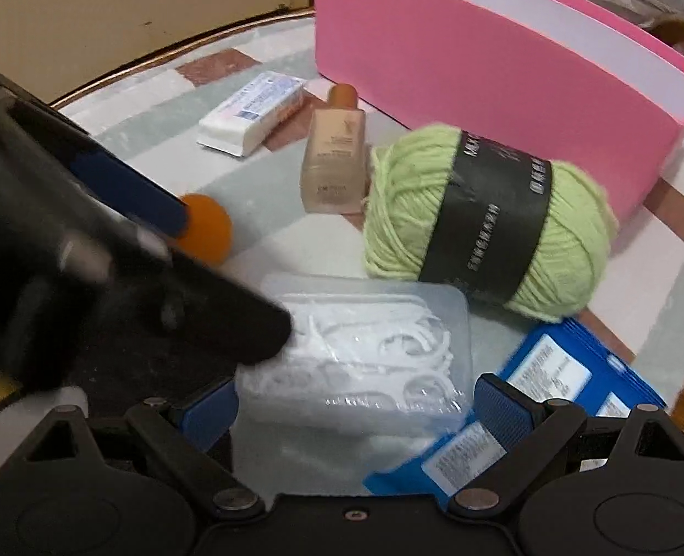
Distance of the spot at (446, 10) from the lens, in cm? 18.7 cm
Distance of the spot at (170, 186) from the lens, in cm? 24.2 cm
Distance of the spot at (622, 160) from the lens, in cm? 15.8 cm
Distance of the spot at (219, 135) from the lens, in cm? 24.9 cm
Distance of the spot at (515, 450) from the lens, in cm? 6.8 cm
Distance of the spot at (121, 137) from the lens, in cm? 27.8 cm
